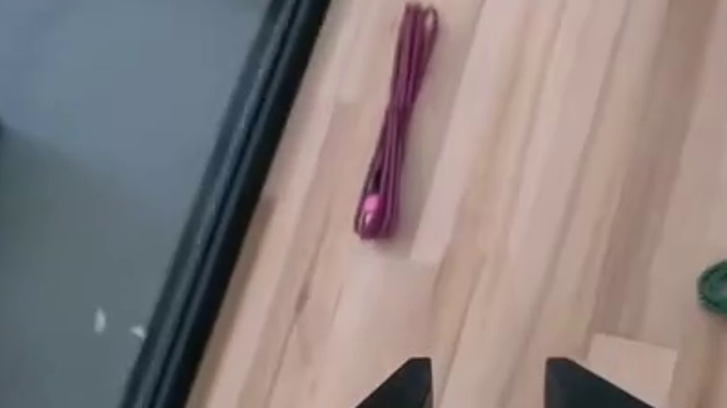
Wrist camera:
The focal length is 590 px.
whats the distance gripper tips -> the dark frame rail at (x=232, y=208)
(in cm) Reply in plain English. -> Something like 34.5 cm.
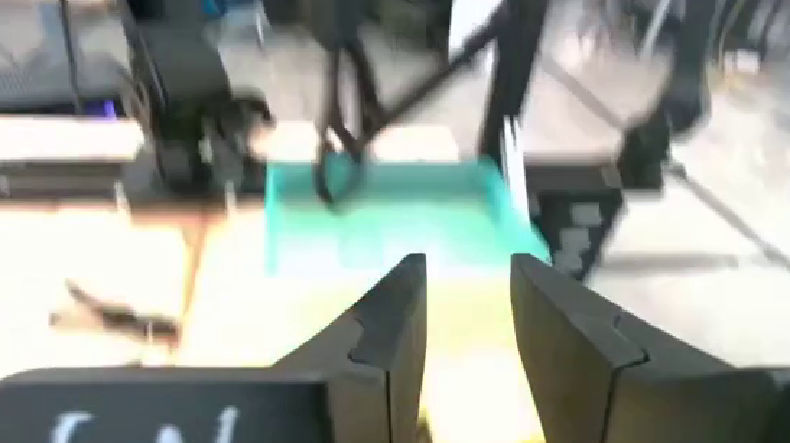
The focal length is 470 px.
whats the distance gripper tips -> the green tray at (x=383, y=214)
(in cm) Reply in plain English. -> Something like 44.9 cm.
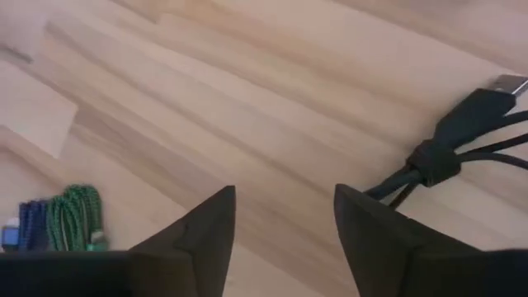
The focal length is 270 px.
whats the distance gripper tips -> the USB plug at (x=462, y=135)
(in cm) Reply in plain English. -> Something like 8.5 cm.
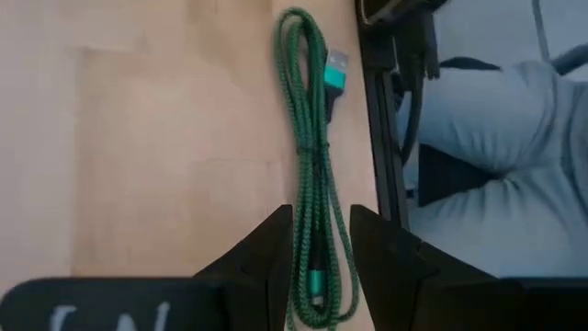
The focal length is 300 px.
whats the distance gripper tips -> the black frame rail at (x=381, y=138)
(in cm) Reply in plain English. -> Something like 8.9 cm.
